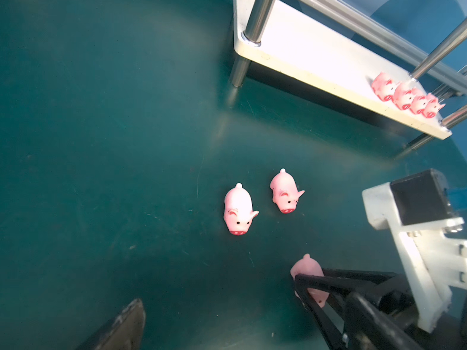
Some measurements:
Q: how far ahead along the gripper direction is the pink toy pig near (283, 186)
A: 15.6cm
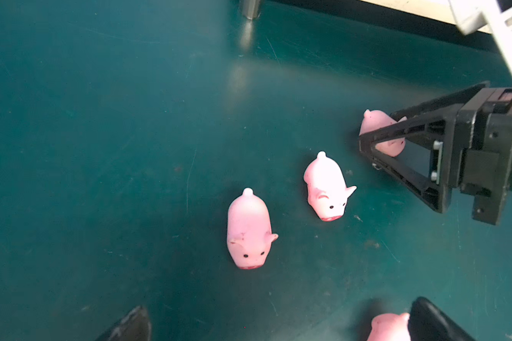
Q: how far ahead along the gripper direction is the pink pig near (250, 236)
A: 7.1cm
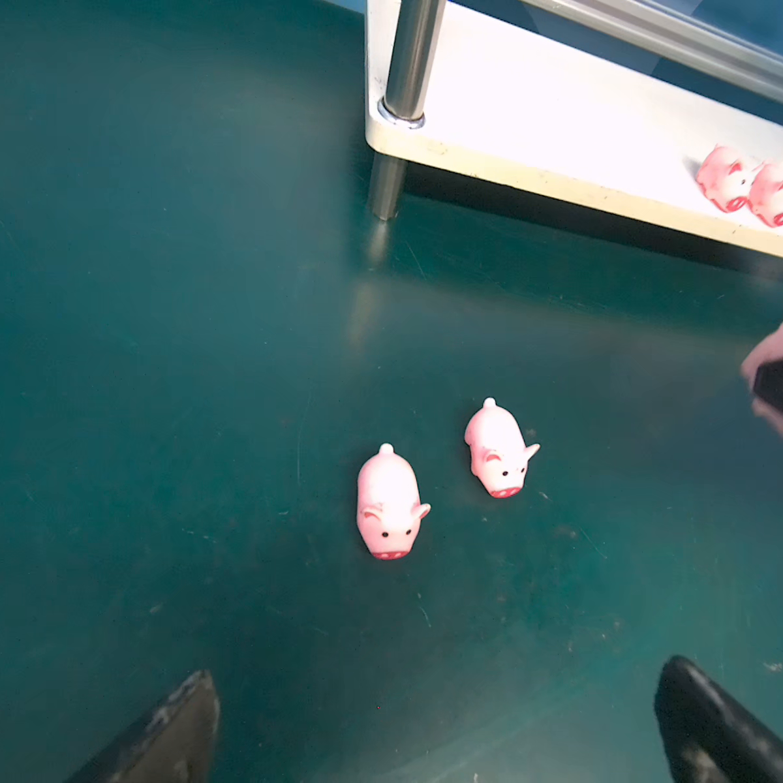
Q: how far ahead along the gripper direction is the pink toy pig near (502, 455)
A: 14.1cm
